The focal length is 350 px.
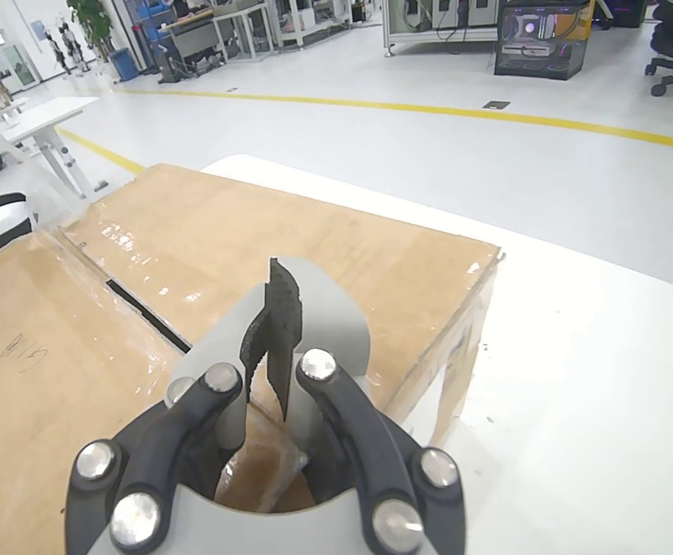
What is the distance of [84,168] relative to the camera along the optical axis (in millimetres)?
2593

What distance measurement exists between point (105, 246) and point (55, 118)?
6.204ft

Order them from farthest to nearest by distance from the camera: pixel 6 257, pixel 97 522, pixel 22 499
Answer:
1. pixel 6 257
2. pixel 22 499
3. pixel 97 522

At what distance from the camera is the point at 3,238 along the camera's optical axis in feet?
4.598

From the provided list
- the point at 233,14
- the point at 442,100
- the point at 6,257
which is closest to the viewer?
the point at 6,257

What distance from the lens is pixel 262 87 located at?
3.376m

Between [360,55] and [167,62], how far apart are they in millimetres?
2882

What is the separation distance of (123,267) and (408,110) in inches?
96.38

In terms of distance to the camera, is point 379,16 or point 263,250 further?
point 379,16

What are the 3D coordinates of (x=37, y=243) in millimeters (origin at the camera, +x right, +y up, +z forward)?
(-238, 27, 236)

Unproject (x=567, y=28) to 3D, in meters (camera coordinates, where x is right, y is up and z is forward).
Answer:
(1.377, 1.481, 2.229)

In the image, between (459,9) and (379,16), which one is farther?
(379,16)

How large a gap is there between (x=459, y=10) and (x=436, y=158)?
1.838 meters

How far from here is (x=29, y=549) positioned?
0.299 feet

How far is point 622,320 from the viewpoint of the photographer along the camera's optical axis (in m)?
0.318

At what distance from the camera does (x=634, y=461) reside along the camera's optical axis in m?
0.239

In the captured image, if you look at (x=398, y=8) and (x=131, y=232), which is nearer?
(x=131, y=232)

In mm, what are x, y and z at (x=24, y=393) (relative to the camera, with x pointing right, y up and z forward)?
(-149, -56, 136)

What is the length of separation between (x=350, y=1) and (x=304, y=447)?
5.713 m

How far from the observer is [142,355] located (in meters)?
0.147

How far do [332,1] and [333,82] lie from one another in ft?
7.609

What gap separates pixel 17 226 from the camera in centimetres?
143.7

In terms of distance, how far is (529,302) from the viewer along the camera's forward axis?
0.343 meters
